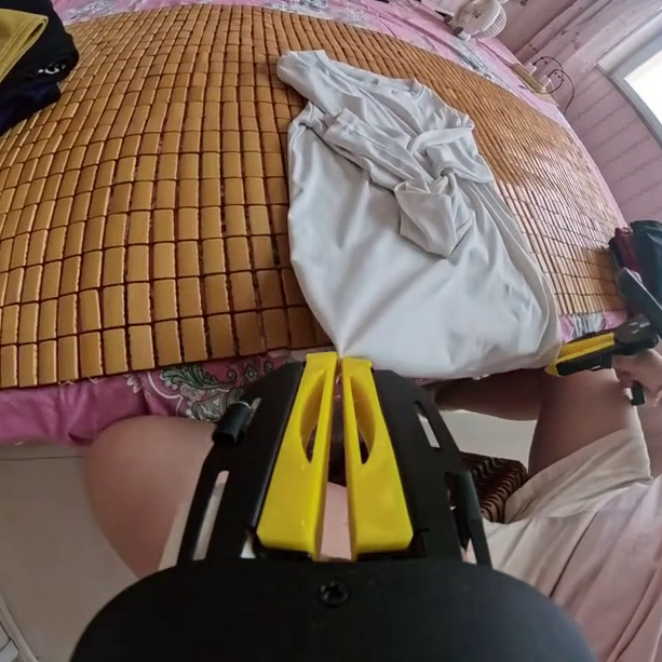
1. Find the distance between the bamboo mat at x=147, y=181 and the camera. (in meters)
0.341 m
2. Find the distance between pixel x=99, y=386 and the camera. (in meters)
0.272 m
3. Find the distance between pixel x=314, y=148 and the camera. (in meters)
0.435 m
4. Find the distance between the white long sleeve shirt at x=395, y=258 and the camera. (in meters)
0.413 m
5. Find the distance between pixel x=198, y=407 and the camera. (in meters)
0.318 m
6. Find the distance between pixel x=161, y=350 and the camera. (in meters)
0.297 m
